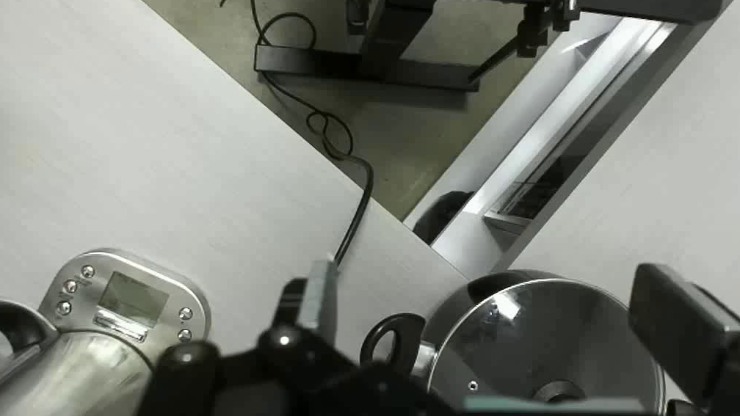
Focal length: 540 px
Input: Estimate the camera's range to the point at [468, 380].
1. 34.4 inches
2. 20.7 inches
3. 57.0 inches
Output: 2. 20.7 inches
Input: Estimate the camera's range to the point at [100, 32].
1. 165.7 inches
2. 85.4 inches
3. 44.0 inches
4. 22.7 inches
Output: 4. 22.7 inches
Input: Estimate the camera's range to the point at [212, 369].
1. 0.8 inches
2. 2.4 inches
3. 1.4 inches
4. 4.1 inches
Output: 4. 4.1 inches
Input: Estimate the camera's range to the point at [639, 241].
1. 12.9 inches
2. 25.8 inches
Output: 2. 25.8 inches
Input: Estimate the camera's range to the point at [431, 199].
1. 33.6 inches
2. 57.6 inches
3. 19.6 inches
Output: 2. 57.6 inches
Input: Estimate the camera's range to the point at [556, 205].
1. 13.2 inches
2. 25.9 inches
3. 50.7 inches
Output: 2. 25.9 inches
